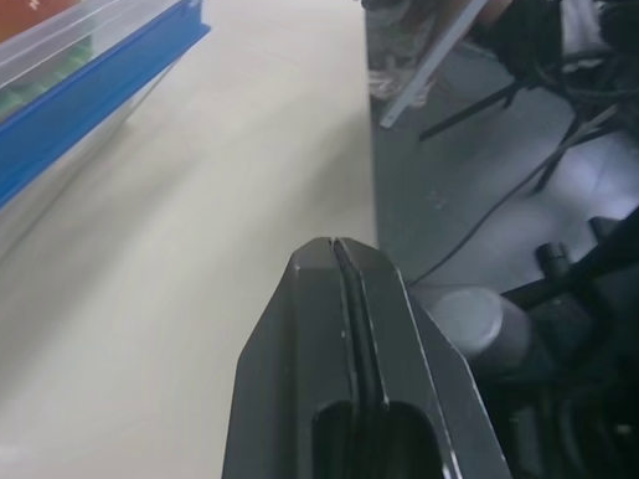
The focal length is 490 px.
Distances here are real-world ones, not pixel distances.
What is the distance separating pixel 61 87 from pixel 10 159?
0.093 ft

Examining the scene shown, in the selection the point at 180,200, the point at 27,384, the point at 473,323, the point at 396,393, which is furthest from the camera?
the point at 473,323

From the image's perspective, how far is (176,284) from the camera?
0.191 m

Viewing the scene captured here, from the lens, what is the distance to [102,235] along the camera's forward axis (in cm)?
19.1

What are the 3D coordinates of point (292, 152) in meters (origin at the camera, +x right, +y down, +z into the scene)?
(-0.015, -0.047, 0.259)

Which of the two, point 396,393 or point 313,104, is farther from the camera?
point 313,104

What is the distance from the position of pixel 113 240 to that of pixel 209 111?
3.71 inches

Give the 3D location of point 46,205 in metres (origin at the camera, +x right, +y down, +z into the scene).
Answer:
(-0.108, -0.013, 0.188)

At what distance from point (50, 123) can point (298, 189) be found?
0.390 feet

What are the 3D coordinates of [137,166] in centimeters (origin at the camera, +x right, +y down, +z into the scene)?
(-8.2, -3.3, 21.5)

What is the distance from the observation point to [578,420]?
0.357m

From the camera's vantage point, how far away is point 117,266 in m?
0.186

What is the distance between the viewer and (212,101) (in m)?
0.258

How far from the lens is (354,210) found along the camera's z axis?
25.3cm

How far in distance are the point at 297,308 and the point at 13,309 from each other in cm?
14.0

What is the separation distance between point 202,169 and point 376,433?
0.614ft

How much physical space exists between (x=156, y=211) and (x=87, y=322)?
0.056 m

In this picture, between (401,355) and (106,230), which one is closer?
(401,355)

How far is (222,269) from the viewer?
0.666 feet

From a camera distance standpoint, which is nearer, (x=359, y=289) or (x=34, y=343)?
(x=359, y=289)

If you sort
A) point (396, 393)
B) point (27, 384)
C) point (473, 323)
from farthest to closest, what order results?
point (473, 323)
point (27, 384)
point (396, 393)

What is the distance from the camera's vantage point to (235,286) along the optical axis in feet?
0.658

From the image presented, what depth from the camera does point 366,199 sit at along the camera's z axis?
0.858ft
